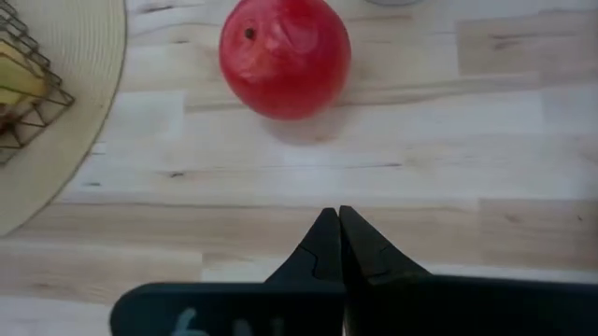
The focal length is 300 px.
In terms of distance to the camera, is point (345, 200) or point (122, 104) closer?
point (345, 200)

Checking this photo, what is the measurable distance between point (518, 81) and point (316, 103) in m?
0.144

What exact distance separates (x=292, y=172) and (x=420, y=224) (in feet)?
0.313

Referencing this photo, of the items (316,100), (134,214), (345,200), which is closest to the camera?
(316,100)

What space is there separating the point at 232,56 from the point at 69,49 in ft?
0.700

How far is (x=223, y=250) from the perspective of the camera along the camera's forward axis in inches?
8.83

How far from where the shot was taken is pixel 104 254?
24.2 centimetres

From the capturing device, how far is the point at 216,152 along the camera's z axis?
23.9 cm

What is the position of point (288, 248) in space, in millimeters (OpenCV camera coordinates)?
(-9, 57, 216)

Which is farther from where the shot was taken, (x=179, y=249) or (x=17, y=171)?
(x=17, y=171)

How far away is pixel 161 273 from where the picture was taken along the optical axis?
23.0cm

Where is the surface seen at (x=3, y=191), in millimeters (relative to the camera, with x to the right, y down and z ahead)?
(-267, 20, 270)

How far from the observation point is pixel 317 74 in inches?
6.87

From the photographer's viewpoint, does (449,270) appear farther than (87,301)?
No

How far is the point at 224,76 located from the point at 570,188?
23.0 cm

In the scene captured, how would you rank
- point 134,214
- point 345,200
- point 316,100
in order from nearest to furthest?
point 316,100 < point 345,200 < point 134,214

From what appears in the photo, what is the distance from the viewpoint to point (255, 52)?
17.1 centimetres

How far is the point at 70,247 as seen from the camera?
24.8cm

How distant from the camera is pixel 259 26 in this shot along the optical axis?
171mm

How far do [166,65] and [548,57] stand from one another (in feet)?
0.961

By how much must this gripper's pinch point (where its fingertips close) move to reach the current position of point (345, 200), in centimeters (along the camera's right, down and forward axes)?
(2.0, 0.4, 10.6)

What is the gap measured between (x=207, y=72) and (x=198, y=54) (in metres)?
0.020

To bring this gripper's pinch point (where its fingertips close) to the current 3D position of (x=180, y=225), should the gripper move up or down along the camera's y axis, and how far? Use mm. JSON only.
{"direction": "down", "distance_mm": 25}

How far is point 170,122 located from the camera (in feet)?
0.826

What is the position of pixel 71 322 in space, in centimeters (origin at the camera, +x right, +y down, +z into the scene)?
(-18.1, 12.1, 23.6)

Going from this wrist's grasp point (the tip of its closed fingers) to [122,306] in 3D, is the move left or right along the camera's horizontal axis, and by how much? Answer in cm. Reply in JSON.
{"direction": "left", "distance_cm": 3.2}

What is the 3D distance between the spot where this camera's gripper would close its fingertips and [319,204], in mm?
109
